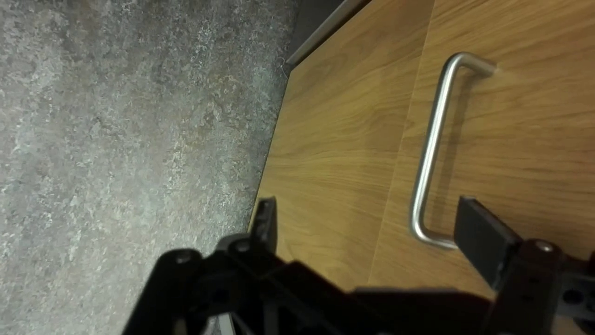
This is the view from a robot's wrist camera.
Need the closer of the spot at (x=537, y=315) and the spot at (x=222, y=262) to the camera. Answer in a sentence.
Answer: The spot at (x=537, y=315) is nearer the lens.
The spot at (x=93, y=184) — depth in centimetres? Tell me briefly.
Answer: 81.9 centimeters from the camera.
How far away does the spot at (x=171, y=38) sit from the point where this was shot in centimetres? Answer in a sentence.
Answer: It's about 86.2 centimeters away.
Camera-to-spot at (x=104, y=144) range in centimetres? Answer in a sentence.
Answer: Its depth is about 82.4 centimeters.
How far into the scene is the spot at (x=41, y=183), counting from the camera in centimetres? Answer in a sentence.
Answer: It's 79.0 centimeters away.
